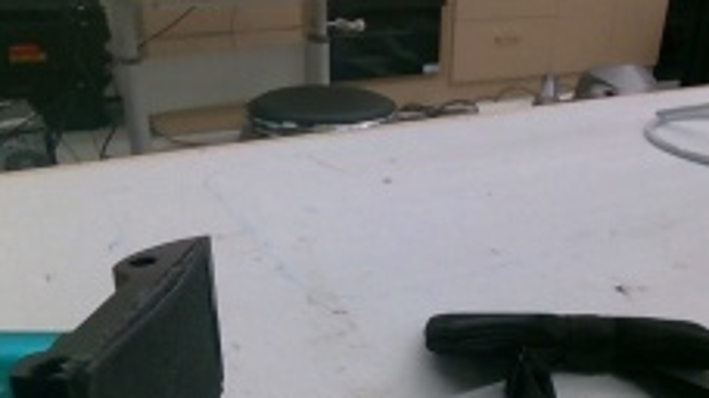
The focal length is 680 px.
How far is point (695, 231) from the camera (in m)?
0.33
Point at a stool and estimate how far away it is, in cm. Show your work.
Position in the image: (300, 110)
Opposite edges: (250, 115), (389, 101)
Size in pixels = √((389 − 250)² + (115 − 101)²) = 140 px
Physical size ≈ 29.2 cm
Distance = focal length × physical size ÷ size in pixels = 680 × 29.2 ÷ 140 = 141.8 cm
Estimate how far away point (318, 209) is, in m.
0.34
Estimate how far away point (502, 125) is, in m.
0.49
